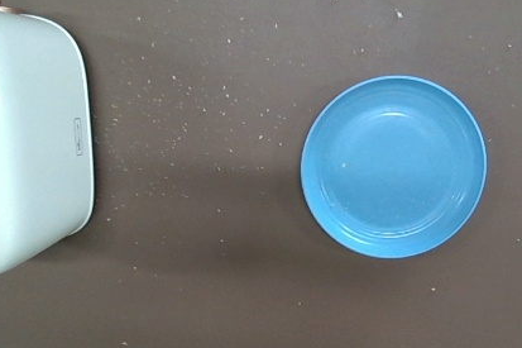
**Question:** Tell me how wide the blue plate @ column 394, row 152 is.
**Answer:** Approx. 0.197 m.

